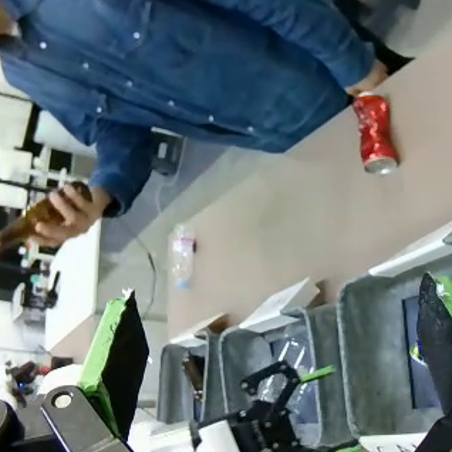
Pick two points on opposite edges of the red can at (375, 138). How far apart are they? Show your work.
Physical size: about 13.5 cm
Endpoints: (367, 92), (382, 173)
Apparent size = sqrt((382 - 367)^2 + (173 - 92)^2) = 82 px
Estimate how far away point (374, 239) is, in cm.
79.8
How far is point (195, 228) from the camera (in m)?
1.370
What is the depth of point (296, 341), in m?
0.875
